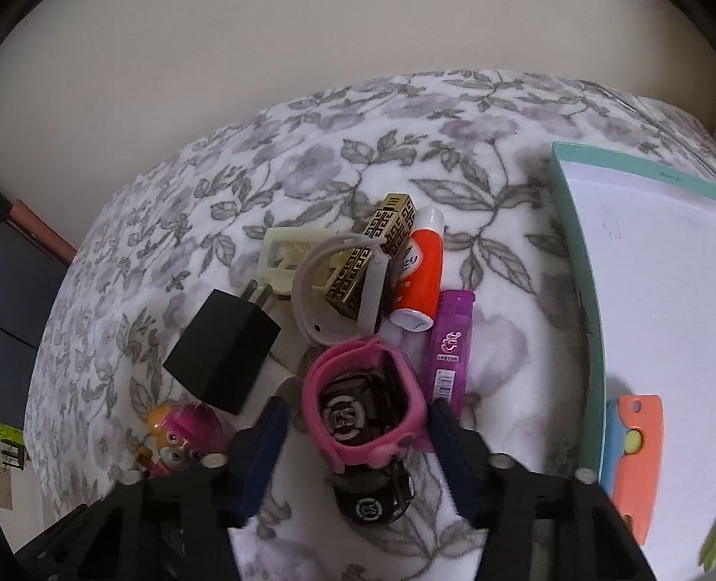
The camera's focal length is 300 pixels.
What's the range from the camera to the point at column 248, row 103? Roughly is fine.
0.39 metres or so.
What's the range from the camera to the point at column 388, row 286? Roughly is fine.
0.14 metres or so.
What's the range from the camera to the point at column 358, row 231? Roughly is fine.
0.20 metres or so.
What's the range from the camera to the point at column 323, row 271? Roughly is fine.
0.16 metres or so.
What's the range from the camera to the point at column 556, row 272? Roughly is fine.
0.14 metres or so.
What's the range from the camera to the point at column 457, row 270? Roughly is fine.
0.16 metres or so.
